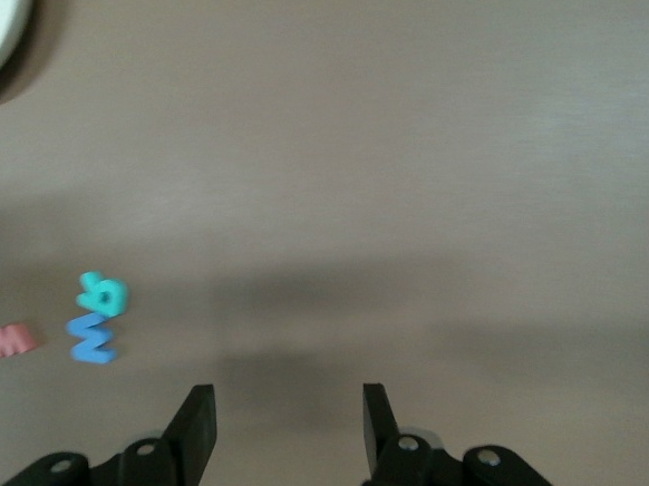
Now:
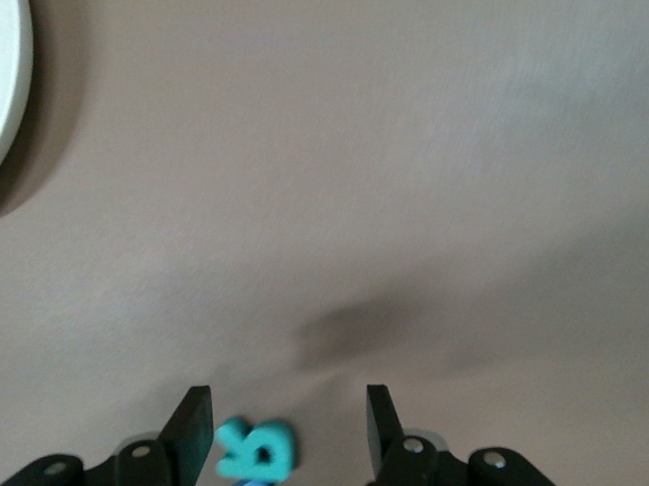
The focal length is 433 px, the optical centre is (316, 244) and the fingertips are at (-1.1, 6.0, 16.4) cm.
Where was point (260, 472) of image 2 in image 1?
[100, 307]
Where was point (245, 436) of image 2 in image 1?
[98, 282]
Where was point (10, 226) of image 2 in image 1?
out of view
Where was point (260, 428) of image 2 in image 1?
[109, 280]
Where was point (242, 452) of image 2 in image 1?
[93, 291]
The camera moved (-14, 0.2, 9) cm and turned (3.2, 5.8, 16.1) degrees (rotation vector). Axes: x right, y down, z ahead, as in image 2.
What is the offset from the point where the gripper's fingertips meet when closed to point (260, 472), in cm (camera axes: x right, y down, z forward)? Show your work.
Match in image 1: (100, 307)
Lens distortion: small
With the camera's turn undone = (100, 307) rotated by (-3.2, -5.8, -16.1) degrees = (71, 404)
Disparity in x = 71 - 260 = -189 px
Pixels from centre = 71 - 316 = -245 px
Depth = (focal length * move right - pixels from centre * move ahead) / disparity = (433 * (-14) - (-245) * 9) / (-189) = (-6062 - (-2205)) / (-189) = -3857 / (-189) = 20.4 cm
Right of the camera = (x - centre x) * depth / focal length = (260 - 316) * 20.4 / 433 = -2.6 cm
Down from the camera = (y - centre y) * depth / focal length = (472 - 244) * 20.4 / 433 = 10.7 cm
From the fingertips = (right, down, depth) - fingertips = (-2.6, 10.7, 20.4) - (-1.1, 6.0, 16.4) = (-1.5, 4.7, 4.0) cm
Between the fingers? no
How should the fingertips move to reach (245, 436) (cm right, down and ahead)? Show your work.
Match in image 1: (98, 282)
Lens distortion: small
With the camera's turn undone = (98, 282) rotated by (-3.2, -5.8, -16.1) degrees = (62, 379)
Disparity in x = 62 - 245 = -183 px
Pixels from centre = 62 - 316 = -254 px
Depth = (focal length * move right - pixels from centre * move ahead) / disparity = (433 * (-14) - (-254) * 9) / (-183) = (-6062 - (-2286)) / (-183) = -3776 / (-183) = 20.6 cm
Right of the camera = (x - centre x) * depth / focal length = (245 - 316) * 20.6 / 433 = -3.4 cm
Down from the camera = (y - centre y) * depth / focal length = (436 - 244) * 20.6 / 433 = 9.1 cm
From the fingertips = (right, down, depth) - fingertips = (-3.4, 9.1, 20.6) - (-1.1, 6.0, 16.4) = (-2.3, 3.1, 4.2) cm
Between the fingers? no
